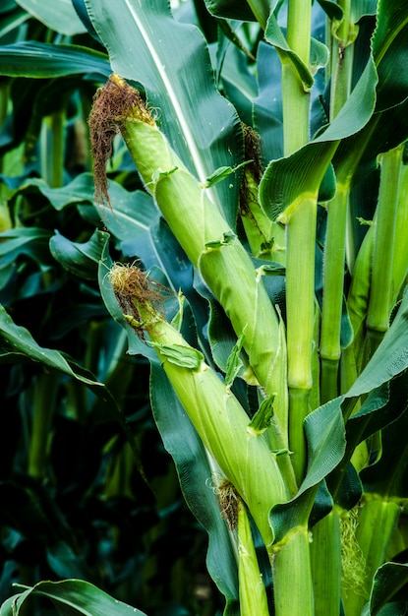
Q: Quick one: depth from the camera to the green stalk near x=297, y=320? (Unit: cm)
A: 88.8
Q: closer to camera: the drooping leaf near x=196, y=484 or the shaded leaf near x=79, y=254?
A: drooping leaf
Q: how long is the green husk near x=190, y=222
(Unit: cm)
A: 28.1
